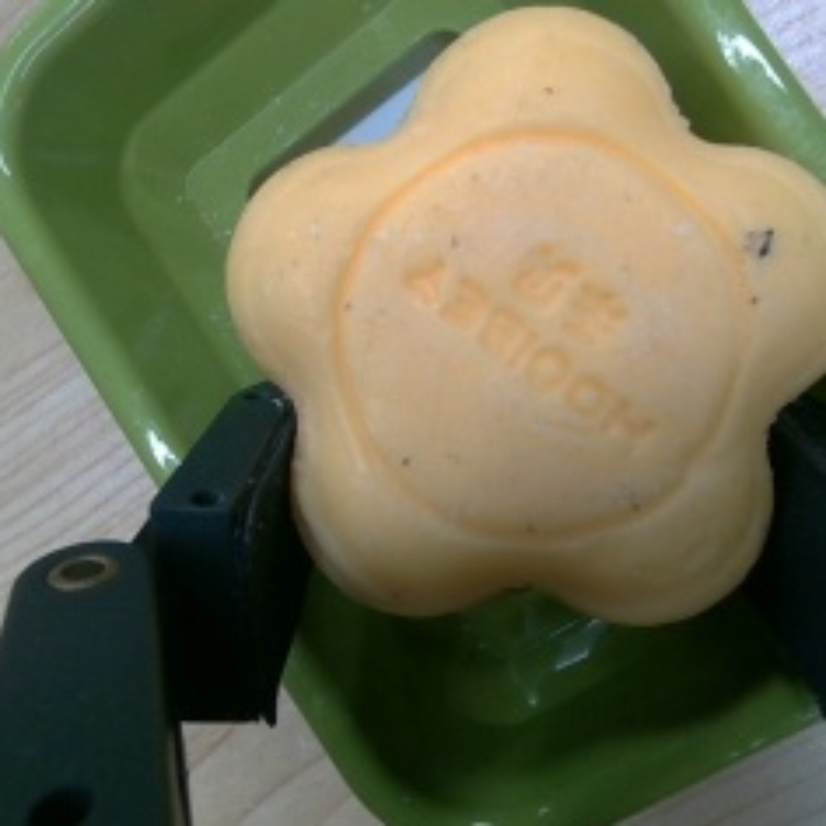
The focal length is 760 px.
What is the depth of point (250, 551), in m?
0.069
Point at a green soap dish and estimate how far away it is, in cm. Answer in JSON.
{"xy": [516, 719], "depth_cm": 11.4}
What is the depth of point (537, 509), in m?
0.066
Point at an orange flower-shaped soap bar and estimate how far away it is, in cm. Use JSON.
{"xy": [547, 285], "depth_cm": 6.3}
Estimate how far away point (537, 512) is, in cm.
6.6
